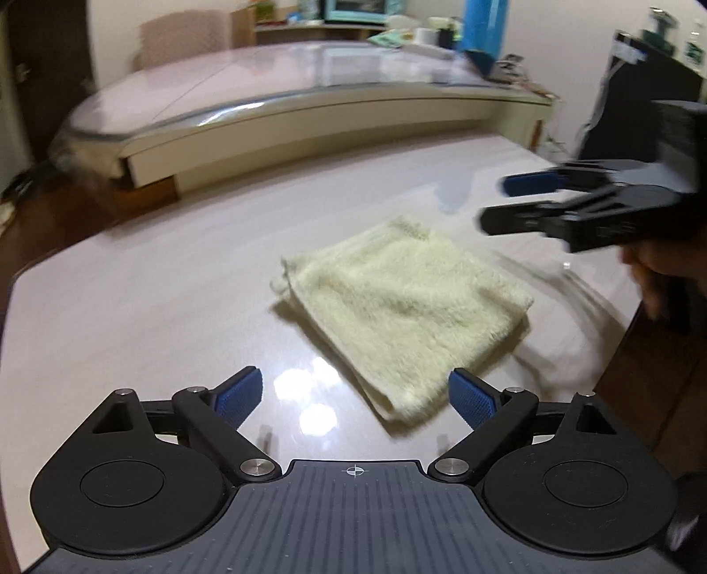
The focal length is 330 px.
Q1. What's the camera's distance to the spot at pixel (288, 424)?
A1. ~17.9 cm

Q2. Find any tabletop and give the pixel.
A2. (155, 300)

